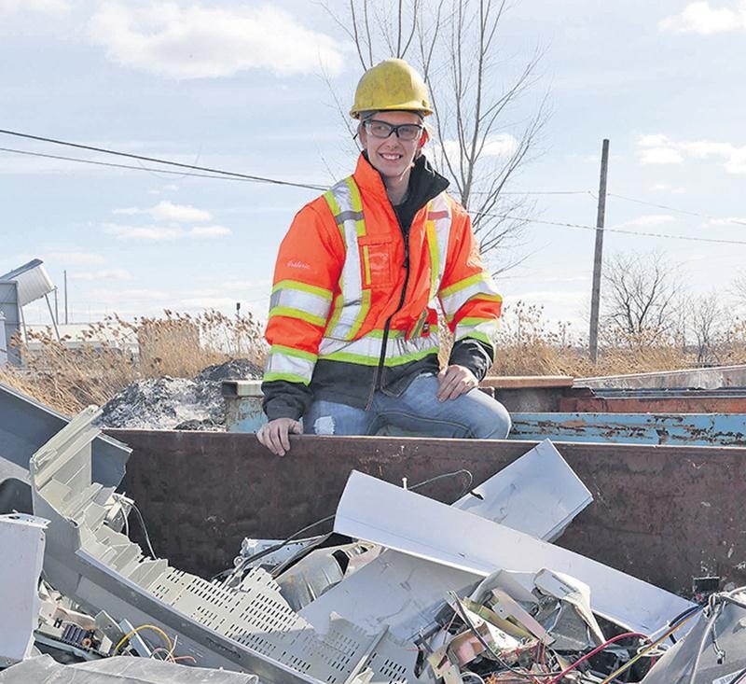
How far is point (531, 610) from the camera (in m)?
2.234
